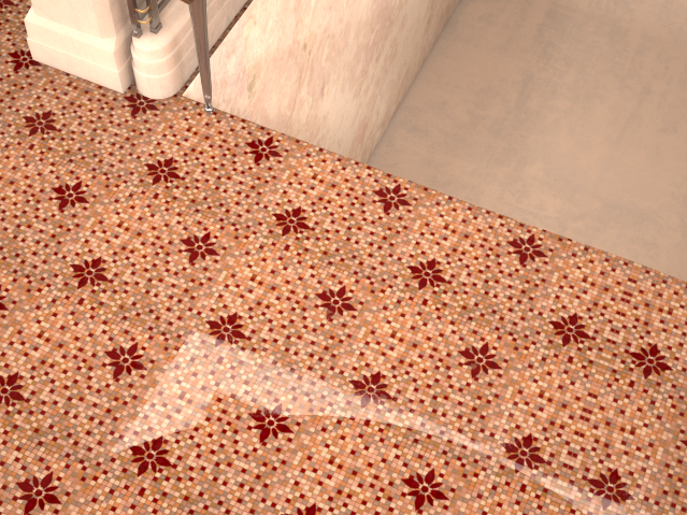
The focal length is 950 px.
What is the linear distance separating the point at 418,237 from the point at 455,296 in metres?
0.30

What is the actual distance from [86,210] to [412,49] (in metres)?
4.69

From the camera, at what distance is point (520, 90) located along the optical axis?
8339mm

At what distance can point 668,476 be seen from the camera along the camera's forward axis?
3.15 metres

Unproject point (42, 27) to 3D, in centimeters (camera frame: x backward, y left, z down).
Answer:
(-395, 122, -93)

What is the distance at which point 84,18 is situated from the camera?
3809mm

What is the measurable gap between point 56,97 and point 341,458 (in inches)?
78.3

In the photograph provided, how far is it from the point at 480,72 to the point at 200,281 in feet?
18.0

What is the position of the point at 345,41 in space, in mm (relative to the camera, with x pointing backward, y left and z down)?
(-5998, -15, -1337)

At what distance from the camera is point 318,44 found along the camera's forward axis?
18.1 ft

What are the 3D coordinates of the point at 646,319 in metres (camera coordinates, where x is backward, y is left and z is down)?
(-3.51, -1.13, 0.23)

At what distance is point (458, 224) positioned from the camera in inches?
147

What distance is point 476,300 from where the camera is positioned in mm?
3523

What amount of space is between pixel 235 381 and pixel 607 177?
17.4 feet

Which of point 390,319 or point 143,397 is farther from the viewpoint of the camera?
point 390,319

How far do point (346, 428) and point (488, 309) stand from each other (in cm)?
72

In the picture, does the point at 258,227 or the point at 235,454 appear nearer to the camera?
the point at 235,454

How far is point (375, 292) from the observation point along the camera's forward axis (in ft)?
11.6

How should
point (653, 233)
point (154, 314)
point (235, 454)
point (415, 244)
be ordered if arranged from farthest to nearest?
point (653, 233)
point (415, 244)
point (154, 314)
point (235, 454)

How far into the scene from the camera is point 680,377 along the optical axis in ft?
11.1

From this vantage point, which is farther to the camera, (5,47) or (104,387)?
(5,47)

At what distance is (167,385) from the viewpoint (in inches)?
129

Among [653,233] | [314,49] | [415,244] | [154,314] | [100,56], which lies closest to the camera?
[154,314]
